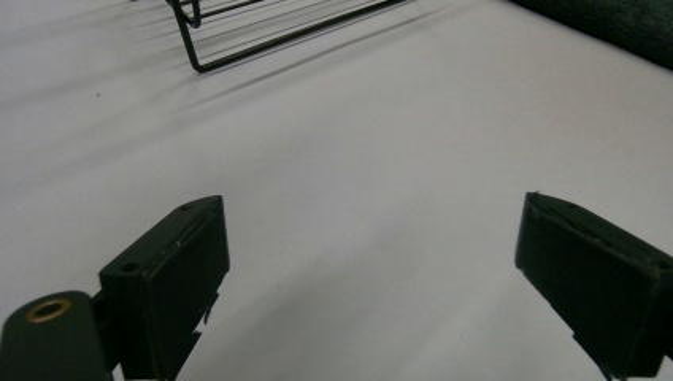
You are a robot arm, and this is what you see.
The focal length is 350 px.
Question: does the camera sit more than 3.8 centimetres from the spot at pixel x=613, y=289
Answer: Yes.

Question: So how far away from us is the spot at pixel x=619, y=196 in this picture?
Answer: Around 17.8 centimetres.

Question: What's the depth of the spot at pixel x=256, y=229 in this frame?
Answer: Around 15.2 centimetres.

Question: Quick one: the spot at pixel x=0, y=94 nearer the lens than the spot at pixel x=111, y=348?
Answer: No.

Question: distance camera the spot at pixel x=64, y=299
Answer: Around 6.3 centimetres.

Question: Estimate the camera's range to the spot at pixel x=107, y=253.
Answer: Around 14.1 centimetres.

